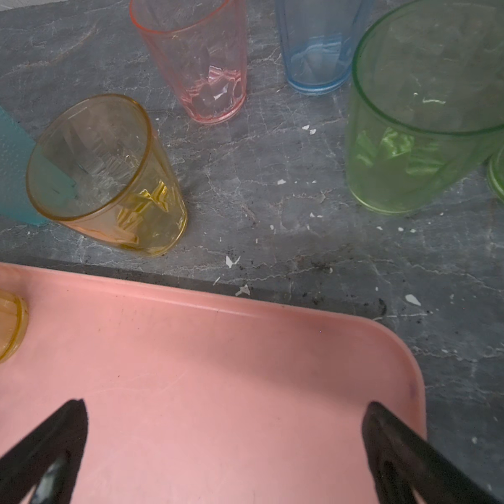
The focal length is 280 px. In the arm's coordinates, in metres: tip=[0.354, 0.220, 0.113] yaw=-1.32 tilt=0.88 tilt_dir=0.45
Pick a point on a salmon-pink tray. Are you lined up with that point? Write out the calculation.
Salmon-pink tray: pixel (226, 389)
Going straight down, the gripper lands at: (256, 395)
Offset right in the picture ≈ -0.021 m
Offset up in the picture ≈ 0.003 m
Picture right, in the arm's axes = (cos(yaw), sin(yaw)) = (cos(-1.32), sin(-1.32)) = (0.248, -0.969)
Picture up, in the arm's axes = (-sin(yaw), cos(yaw)) = (0.969, 0.248)
Move = offset right · picture right + offset up · picture up = -0.021 · (0.248, -0.969) + 0.003 · (0.969, 0.248) = (-0.002, 0.021) m
Target = tip + move = (0.354, 0.220) + (-0.002, 0.021) = (0.352, 0.241) m
Distance to move = √((-0.002)² + 0.021²) = 0.021 m
Lined up (within 0.02 m)? 0.021 ≥ 0.02, so no
